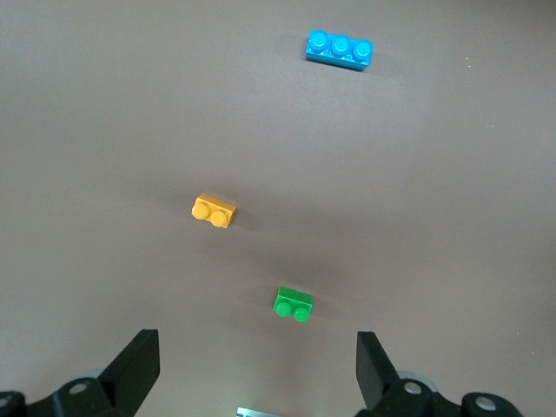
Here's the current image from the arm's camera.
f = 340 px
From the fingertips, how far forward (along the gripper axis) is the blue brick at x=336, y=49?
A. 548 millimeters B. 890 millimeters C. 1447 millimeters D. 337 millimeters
D.
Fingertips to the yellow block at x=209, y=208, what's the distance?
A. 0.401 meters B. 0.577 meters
A.
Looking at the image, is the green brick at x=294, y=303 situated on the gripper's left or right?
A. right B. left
A.
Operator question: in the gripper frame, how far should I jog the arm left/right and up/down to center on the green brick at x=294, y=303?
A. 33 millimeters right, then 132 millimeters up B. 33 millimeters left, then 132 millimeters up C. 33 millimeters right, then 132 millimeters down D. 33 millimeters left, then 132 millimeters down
C.
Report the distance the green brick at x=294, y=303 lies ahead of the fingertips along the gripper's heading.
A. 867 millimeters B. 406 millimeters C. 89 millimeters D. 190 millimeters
B.
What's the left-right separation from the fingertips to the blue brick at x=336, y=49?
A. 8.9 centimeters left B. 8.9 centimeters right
B.
